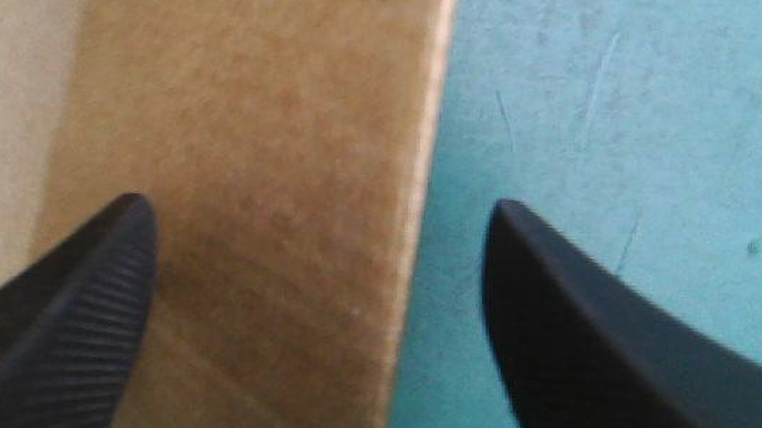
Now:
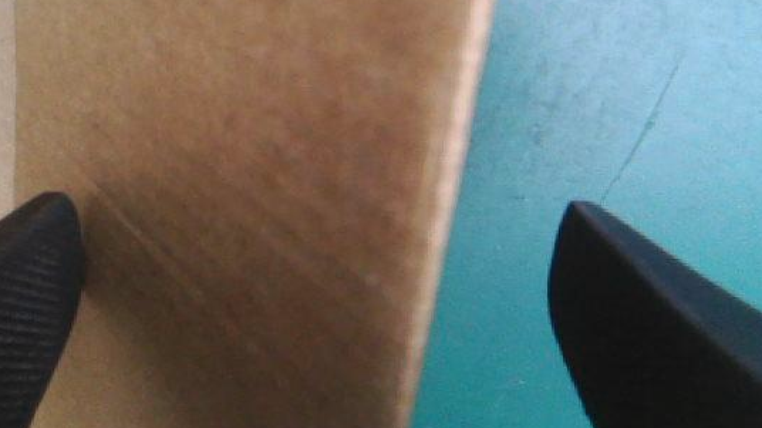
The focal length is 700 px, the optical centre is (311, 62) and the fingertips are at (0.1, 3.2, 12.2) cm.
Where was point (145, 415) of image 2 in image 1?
out of view
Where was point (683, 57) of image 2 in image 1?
[640, 215]
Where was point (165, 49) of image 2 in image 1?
[196, 151]
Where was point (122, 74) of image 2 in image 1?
[154, 178]
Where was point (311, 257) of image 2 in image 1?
[310, 303]
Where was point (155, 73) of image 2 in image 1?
[185, 172]
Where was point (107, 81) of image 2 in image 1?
[137, 187]
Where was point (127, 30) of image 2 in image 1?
[163, 140]
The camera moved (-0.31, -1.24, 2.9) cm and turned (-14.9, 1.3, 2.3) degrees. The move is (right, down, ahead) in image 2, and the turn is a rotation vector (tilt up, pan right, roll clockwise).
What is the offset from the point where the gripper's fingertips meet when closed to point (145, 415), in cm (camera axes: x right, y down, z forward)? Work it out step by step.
Same point in image 1: out of view, so can't triangulate
Depth by eye ≈ 11.9 cm
Right of the camera = (x − centre x) × depth / focal length = (145 − 311) × 11.9 / 700 = -2.8 cm
Down from the camera = (y − centre y) × depth / focal length = (415 − 62) × 11.9 / 700 = 6.0 cm
Offset = (right, down, depth) − fingertips = (-2.8, 6.0, 11.9) − (0.1, 3.2, 12.2) = (-2.9, 2.8, -0.3) cm
Would closing now pinch that exact spot? no
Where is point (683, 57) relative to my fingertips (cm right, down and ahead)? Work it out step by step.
Same point in image 1: (640, 215)
Lens distortion: small
Without the rotation = (640, 215) rotated by (14.9, -1.3, -2.3) degrees = (617, 17)
Shift in x = 617 − 683 = -66 px
Pixels from centre = 617 − 311 = 306 px
Depth = (focal length × move right − pixels from centre × move ahead) / shift = (700 × (-0.31) − 306 × 2.9) / (-66) = (-217 − 887.4) / (-66) = -1104.4 / (-66) = 16.7 cm
Right of the camera = (x − centre x) × depth / focal length = (683 − 311) × 16.7 / 700 = 8.9 cm
Down from the camera = (y − centre y) × depth / focal length = (57 − 62) × 16.7 / 700 = -0.1 cm
Offset = (right, down, depth) − fingertips = (8.9, -0.1, 16.7) − (0.1, 3.2, 12.2) = (8.8, -3.3, 4.5) cm
Would closing now pinch that exact spot? no
